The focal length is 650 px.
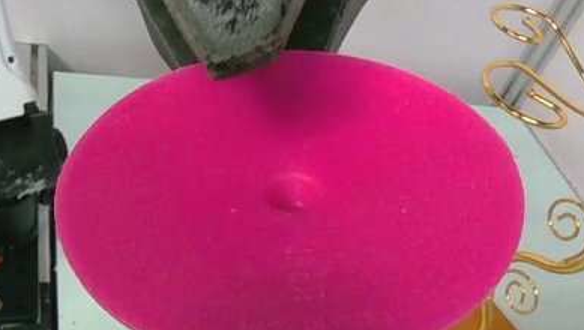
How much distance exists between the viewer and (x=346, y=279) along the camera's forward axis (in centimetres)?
8.8

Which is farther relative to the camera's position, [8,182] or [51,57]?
[51,57]

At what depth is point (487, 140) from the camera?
0.109 m

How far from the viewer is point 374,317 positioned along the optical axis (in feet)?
0.274

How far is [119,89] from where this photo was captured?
80.4 cm

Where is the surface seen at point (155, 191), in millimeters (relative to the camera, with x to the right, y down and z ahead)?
(-21, 4, 100)

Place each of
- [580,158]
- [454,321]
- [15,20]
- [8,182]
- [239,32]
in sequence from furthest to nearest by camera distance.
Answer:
[580,158] → [15,20] → [8,182] → [239,32] → [454,321]

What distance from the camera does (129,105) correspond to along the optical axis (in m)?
0.115

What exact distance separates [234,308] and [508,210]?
44 mm

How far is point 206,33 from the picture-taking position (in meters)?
0.106

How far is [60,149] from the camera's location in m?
0.555

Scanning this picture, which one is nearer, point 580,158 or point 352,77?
point 352,77

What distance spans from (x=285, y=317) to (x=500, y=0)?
0.954 m

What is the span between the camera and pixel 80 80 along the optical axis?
2.610 feet

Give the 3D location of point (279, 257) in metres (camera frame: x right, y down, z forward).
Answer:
(-0.002, 0.013, 0.090)

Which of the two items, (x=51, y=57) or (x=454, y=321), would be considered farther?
(x=51, y=57)

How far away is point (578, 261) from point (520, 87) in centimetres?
64.1

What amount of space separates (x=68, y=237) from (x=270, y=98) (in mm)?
45

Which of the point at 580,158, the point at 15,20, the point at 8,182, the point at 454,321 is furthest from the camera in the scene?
the point at 580,158

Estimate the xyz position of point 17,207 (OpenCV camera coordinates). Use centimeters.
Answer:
(-23.5, 3.7, 55.3)

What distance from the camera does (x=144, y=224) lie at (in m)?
0.095

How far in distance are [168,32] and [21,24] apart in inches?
28.80
